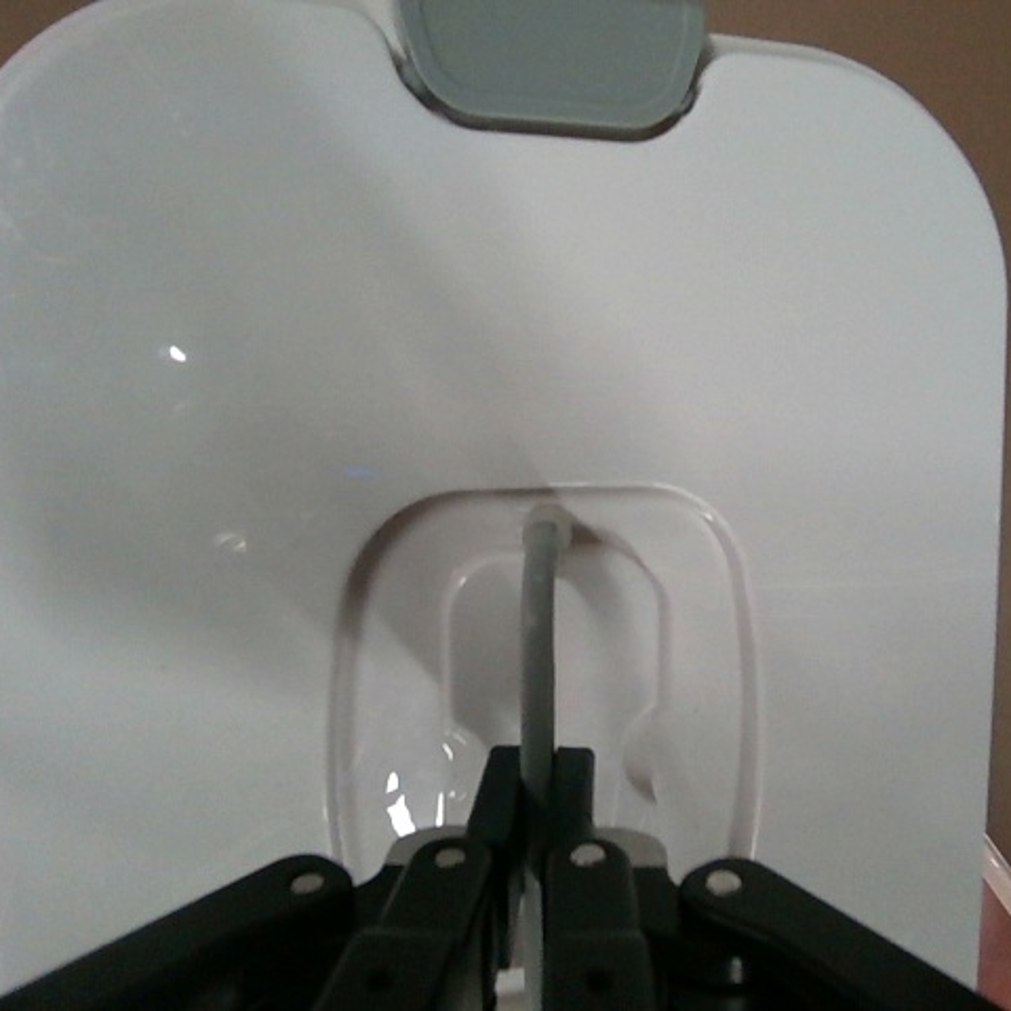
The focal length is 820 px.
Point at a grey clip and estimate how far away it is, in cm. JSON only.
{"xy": [605, 68], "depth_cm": 18.1}
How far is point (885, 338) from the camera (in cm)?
20.2
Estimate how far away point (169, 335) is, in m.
0.175
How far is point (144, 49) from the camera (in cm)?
16.7
